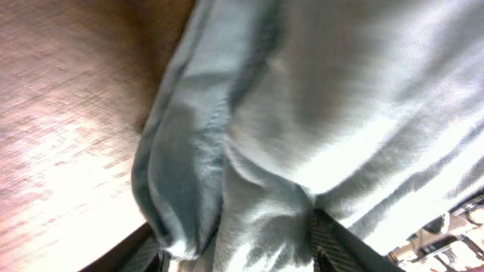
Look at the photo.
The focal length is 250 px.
How far from the tips of my gripper is the grey garment at x=318, y=110?
Answer:
0.052m.
